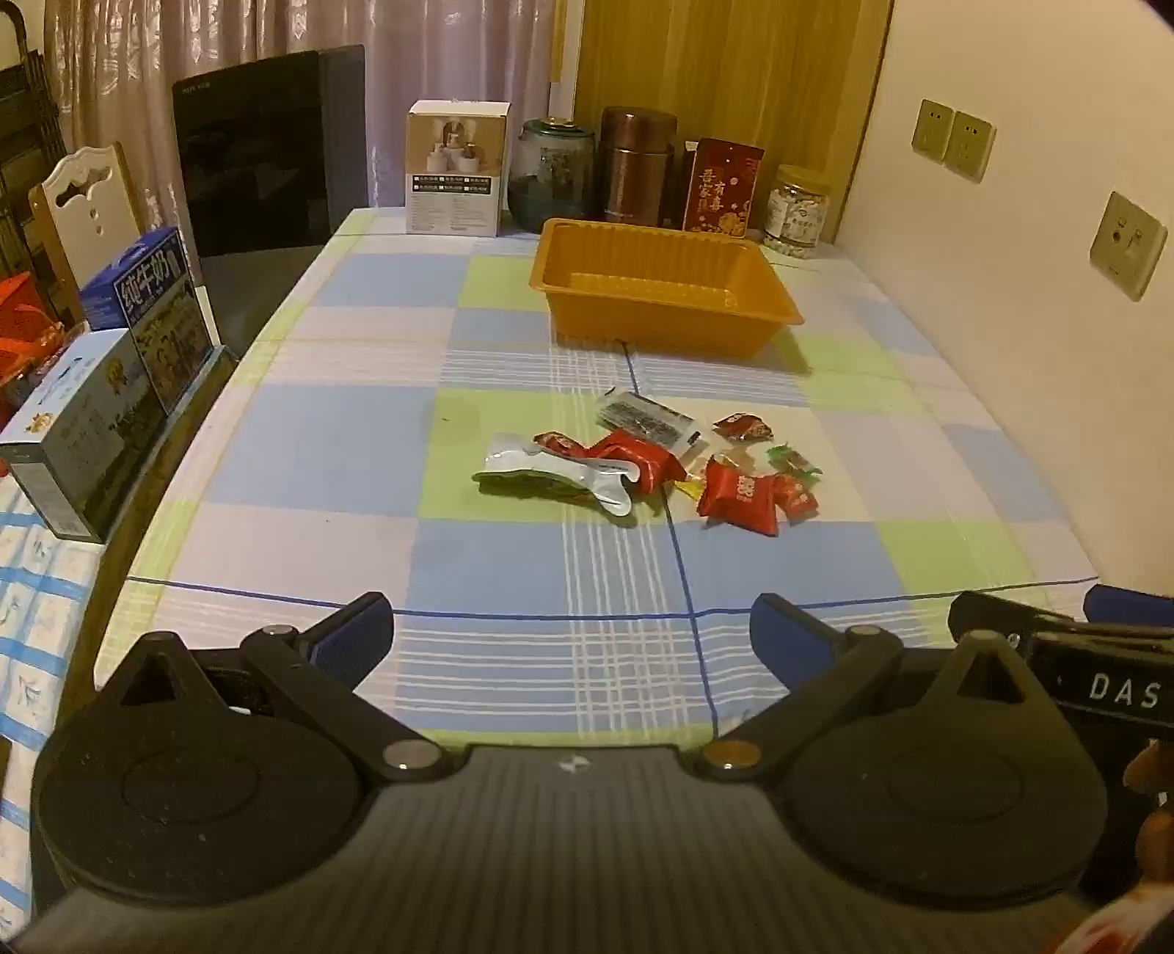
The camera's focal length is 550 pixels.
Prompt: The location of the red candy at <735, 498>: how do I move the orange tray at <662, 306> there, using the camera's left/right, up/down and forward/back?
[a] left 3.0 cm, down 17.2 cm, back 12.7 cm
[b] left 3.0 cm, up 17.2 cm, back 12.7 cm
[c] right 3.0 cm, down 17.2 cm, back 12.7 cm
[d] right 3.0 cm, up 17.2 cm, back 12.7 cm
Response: [c]

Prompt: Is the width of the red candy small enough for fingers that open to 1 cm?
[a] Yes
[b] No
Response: [b]

